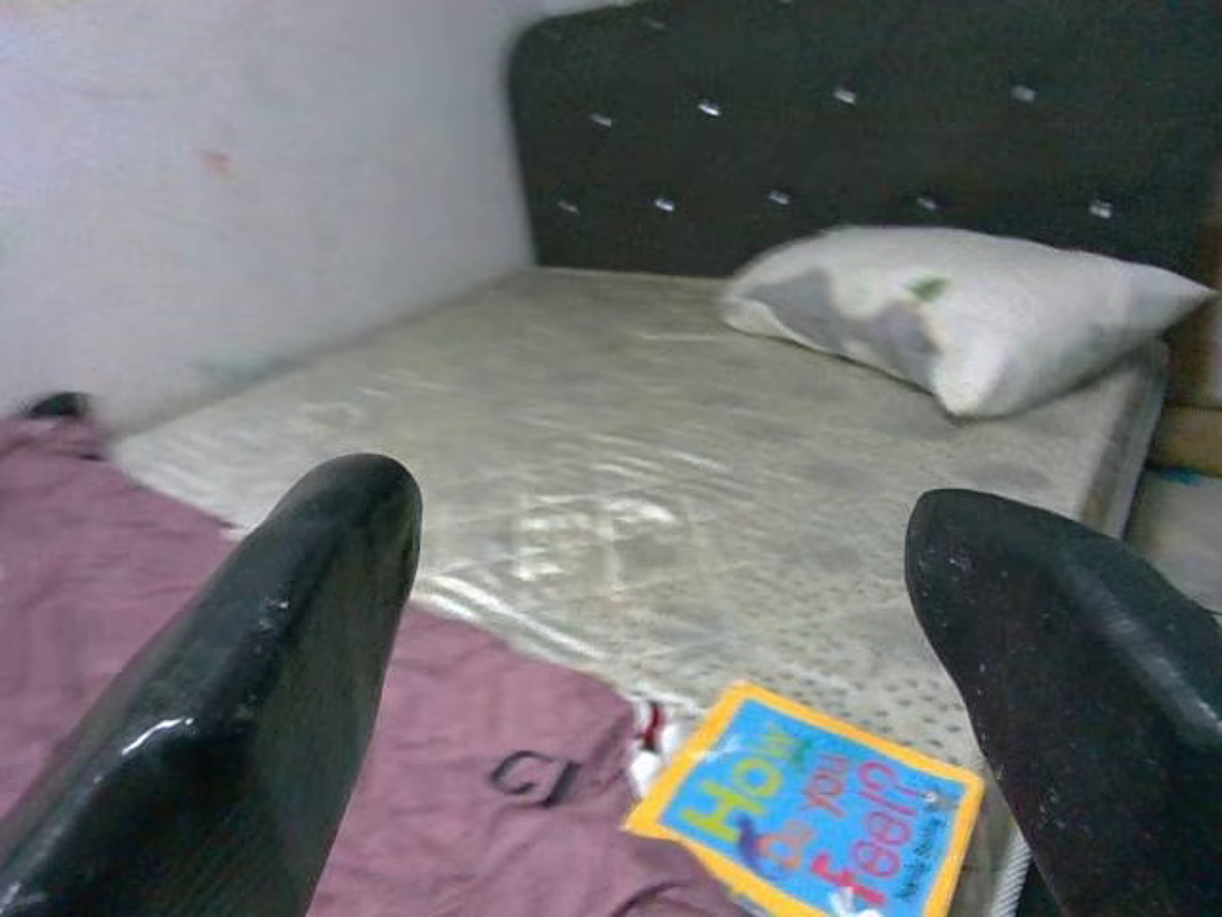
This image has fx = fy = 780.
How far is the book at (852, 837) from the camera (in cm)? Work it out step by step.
Real size ≈ 18.1 cm
Endpoints: (666, 764), (957, 879)
Apparent size = √((957 − 666)² + (879 − 764)²) = 313 px
Depth = focal length × real size ÷ apparent size = 780 × 18.1 ÷ 313 = 45.1 cm
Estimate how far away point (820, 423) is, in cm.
99.4
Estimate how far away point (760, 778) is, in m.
0.508
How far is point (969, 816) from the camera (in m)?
0.476
